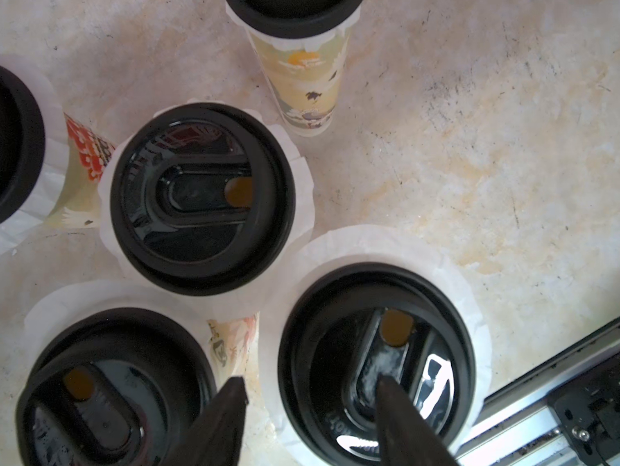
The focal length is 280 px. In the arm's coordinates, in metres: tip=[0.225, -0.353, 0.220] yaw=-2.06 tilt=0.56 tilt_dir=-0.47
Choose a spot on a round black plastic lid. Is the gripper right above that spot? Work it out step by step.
Round black plastic lid: at (373, 322)
Going straight down, the gripper lands at: (308, 368)
Error right in the image ≈ 0.028 m
Error up in the image ≈ 0.018 m
Image right, in the arm's axes = (cos(yaw), sin(yaw)) = (cos(-2.06), sin(-2.06)) = (-0.470, -0.883)
Image up, in the arm's axes = (-sin(yaw), cos(yaw)) = (0.883, -0.470)
Move = error right * image right + error up * image up = 0.028 * (-0.470, -0.883) + 0.018 * (0.883, -0.470) = (0.003, -0.033) m
New position = tip + move = (0.225, -0.353) + (0.003, -0.033) = (0.228, -0.386) m
Length of the move = sqrt(0.003^2 + (-0.033)^2) = 0.033 m
Lined up (within 0.02 m)? 0.033 >= 0.02, so no
